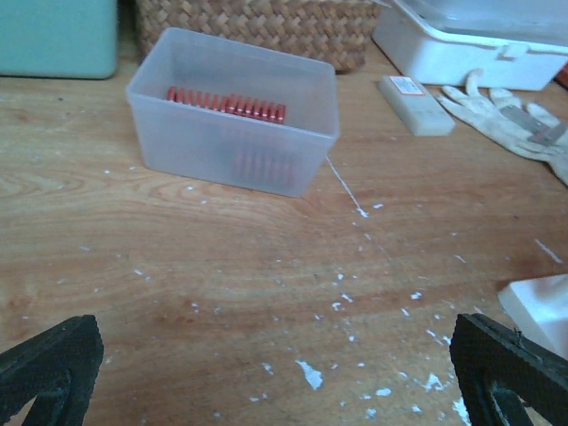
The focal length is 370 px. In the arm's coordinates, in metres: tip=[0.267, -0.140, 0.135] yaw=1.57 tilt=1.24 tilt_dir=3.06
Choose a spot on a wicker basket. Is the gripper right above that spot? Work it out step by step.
Wicker basket: pixel (328, 30)
Spot straight below the gripper: below the image
Error right in the image: about 0.068 m
Error up in the image: about 0.371 m
Image right, in the arm's axes = (cos(yaw), sin(yaw)) = (cos(1.57), sin(1.57)) = (0.001, 1.000)
Image up, in the arm's axes = (-sin(yaw), cos(yaw)) = (-1.000, 0.001)
Move = error right * image right + error up * image up = 0.068 * (0.001, 1.000) + 0.371 * (-1.000, 0.001) = (-0.371, 0.068) m
Target = tip + move = (0.267, -0.140) + (-0.371, 0.068) = (-0.104, -0.072) m
Length of the move = sqrt((-0.371)^2 + 0.068^2) = 0.377 m
Lined up (within 0.02 m)? 0.377 >= 0.02, so no
